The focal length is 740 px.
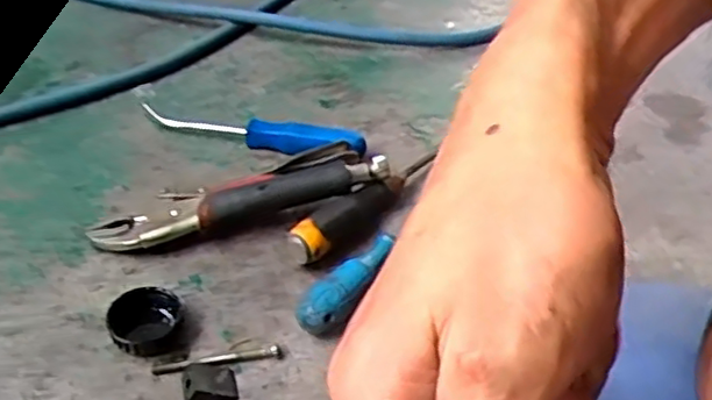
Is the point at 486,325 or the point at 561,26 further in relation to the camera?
the point at 561,26

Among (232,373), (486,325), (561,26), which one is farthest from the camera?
(232,373)

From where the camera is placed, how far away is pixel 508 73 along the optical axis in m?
0.206

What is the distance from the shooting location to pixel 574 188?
0.181 m

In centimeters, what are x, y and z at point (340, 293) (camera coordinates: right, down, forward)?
(-1.0, 5.9, 47.0)

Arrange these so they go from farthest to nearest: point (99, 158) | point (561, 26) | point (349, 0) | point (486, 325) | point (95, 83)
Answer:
1. point (349, 0)
2. point (95, 83)
3. point (99, 158)
4. point (561, 26)
5. point (486, 325)

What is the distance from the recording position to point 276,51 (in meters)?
0.762

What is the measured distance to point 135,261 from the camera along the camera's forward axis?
0.512 metres

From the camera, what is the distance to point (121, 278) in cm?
50.3

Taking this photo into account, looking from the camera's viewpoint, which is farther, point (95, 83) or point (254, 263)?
point (95, 83)

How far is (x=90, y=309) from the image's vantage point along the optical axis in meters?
0.479

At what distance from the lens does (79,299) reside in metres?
0.485

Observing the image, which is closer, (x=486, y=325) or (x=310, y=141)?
(x=486, y=325)

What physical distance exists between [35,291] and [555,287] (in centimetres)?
41.2

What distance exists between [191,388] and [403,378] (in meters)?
0.284

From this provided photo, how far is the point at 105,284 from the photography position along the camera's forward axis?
497mm

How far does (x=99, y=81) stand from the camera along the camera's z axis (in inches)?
26.63

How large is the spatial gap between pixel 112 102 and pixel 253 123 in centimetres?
13.7

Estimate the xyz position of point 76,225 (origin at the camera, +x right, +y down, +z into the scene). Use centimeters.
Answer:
(-20.4, 1.8, 54.2)

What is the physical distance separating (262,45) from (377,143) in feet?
0.642

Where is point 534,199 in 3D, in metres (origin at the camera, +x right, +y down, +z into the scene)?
(0.044, 0.000, 0.182)

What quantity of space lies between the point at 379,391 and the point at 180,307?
1.073 ft

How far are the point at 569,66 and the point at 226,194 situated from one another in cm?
36.0
